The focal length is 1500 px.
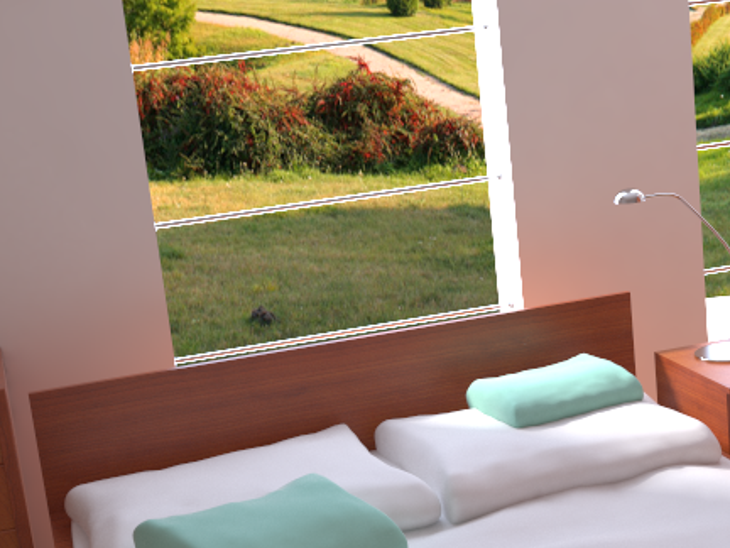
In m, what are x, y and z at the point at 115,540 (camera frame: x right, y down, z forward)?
(-0.47, 0.50, 2.82)

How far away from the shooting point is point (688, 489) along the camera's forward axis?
2922mm

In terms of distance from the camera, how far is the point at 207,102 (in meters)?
5.62

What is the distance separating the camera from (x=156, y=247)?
3.55m

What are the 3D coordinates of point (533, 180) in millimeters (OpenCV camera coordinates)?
(423, -235, 3764)

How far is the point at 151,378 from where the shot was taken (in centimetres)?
334

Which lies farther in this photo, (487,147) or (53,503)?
(487,147)

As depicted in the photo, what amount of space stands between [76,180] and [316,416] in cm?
77

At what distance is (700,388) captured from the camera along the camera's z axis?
3.33 metres

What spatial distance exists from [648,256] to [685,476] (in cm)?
101

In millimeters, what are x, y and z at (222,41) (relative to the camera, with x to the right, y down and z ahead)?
(-524, -854, 5599)

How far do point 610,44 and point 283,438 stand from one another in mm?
1284

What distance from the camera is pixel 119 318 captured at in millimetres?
3557

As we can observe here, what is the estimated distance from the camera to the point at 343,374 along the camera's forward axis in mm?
3453

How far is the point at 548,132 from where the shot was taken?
3.75 meters

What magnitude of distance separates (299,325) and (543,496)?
293 cm

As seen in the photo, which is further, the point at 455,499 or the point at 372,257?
the point at 372,257

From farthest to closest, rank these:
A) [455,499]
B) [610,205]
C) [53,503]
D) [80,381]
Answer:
[610,205] > [80,381] > [53,503] > [455,499]

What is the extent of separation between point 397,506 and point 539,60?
1.31 m

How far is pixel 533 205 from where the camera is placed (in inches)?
149

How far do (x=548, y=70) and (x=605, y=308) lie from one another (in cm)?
62

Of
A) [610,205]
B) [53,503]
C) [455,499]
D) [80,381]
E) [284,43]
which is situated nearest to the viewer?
[455,499]

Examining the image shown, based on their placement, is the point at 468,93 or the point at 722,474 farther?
the point at 468,93
